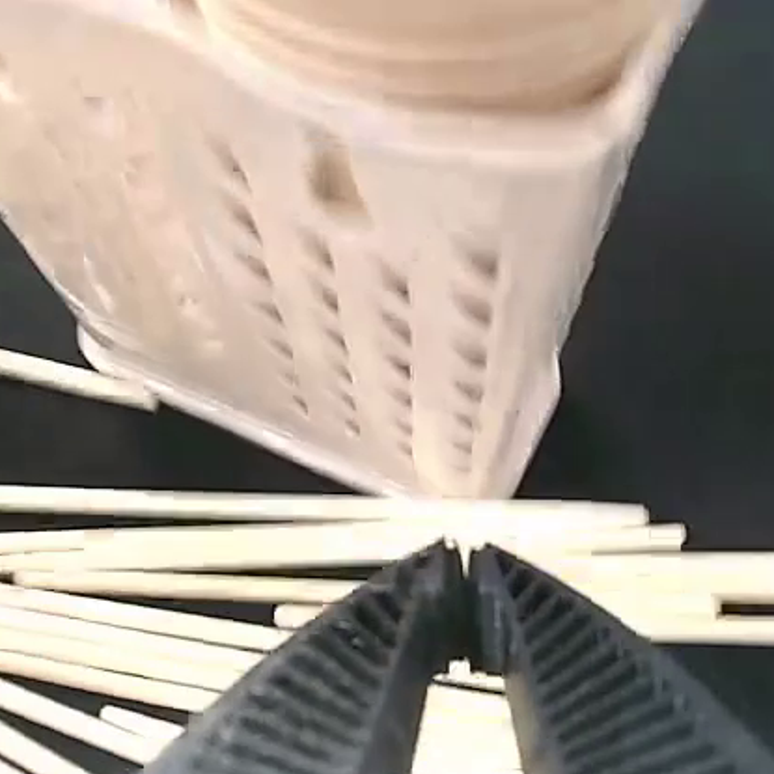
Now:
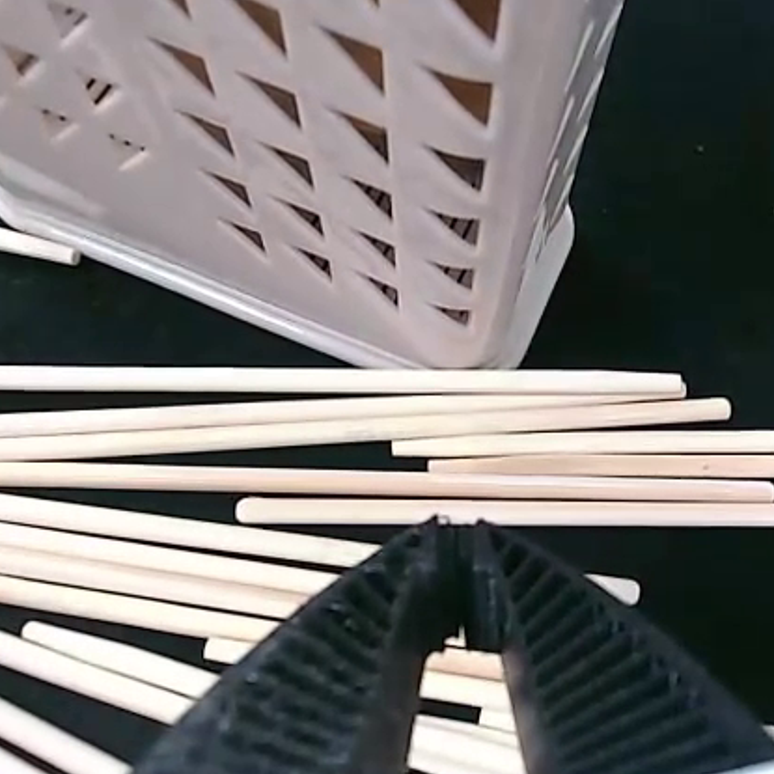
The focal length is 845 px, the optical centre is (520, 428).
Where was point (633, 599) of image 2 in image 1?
hidden
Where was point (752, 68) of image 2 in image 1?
[716, 236]
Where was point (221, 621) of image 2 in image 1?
hidden
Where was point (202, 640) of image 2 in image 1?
hidden
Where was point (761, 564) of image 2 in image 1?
[705, 671]
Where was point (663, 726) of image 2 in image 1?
on the gripper
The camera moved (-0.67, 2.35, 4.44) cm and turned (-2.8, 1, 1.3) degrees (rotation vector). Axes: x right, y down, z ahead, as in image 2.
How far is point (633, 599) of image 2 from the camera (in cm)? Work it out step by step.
Same point in image 1: hidden, so can't triangulate
Depth by eye ≈ 18.9 cm
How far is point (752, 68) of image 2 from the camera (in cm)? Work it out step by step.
Same point in image 1: (716, 236)
Lens distortion: small
Without the rotation = (716, 236) rotated by (2.8, -1, -1.3) degrees = (698, 189)
Disparity in y = 189 − 68 = 121 px
Pixels from centre = 189 − 428 = -239 px
Depth = (focal length × move down − pixels from centre × move ahead) / disparity = (845 × 2.35 − (-239) × 4.44) / 121 = (1985.75 − (-1061.16)) / 121 = 3046.91 / 121 = 25.2 cm
